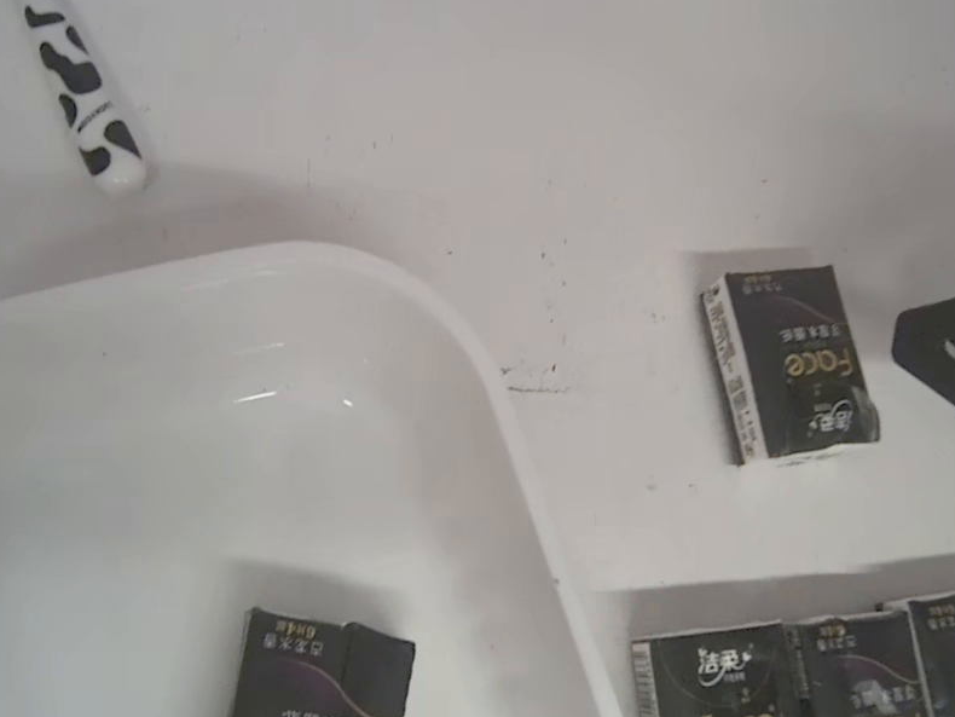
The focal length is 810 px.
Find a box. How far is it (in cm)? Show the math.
Pixel: (797, 398)
Edge pixels: (769, 273), (813, 457)
Apparent size = √((813 − 769)² + (457 − 273)²) = 189 px
True size ≈ 6.4 cm
Depth = focal length × true size / apparent size = 810 × 6.4 / 189 = 27.4 cm
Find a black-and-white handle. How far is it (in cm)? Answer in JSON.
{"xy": [79, 86], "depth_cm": 25.9}
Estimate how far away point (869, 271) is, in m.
0.335
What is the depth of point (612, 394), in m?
0.292
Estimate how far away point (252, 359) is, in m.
0.240
